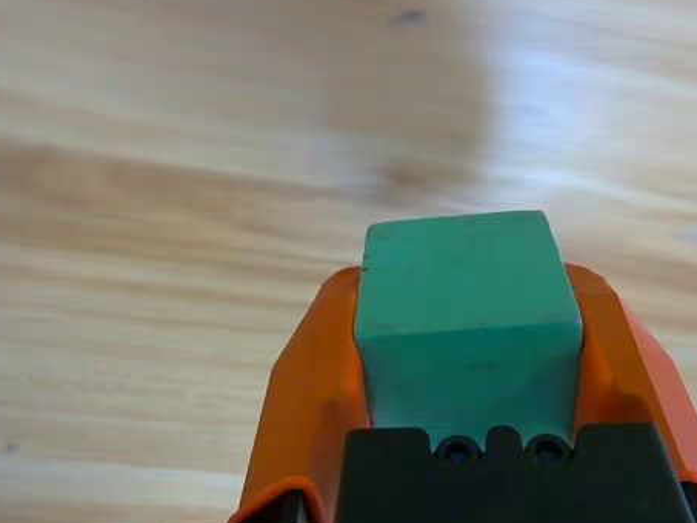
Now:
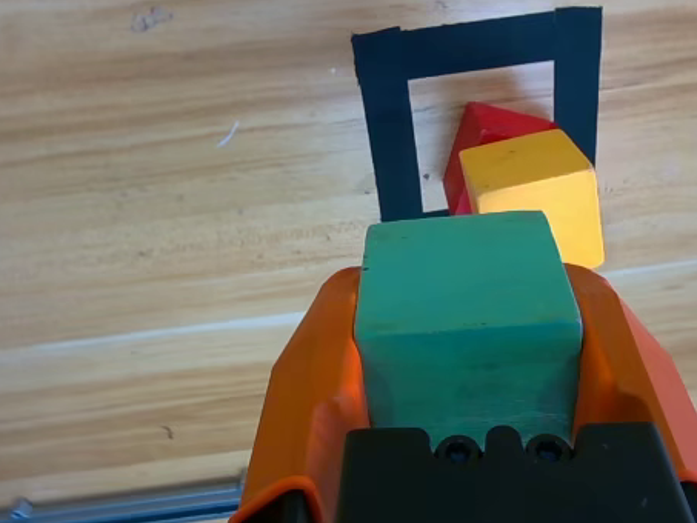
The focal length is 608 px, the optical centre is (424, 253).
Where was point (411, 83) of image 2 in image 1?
out of view
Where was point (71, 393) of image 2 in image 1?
out of view
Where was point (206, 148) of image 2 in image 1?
hidden
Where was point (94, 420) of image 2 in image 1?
out of view
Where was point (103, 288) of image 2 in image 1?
hidden
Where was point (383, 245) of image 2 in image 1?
moved
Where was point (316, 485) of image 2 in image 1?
on the gripper
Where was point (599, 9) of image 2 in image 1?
out of view
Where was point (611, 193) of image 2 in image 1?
out of view
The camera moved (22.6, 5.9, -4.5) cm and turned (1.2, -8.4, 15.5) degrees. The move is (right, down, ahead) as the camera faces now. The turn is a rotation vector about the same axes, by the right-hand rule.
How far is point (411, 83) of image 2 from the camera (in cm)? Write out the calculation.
Same point in image 1: out of view, so can't triangulate
Depth ≈ 25.5 cm
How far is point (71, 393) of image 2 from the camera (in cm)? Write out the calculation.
Same point in image 1: out of view, so can't triangulate
Depth ≈ 32.2 cm
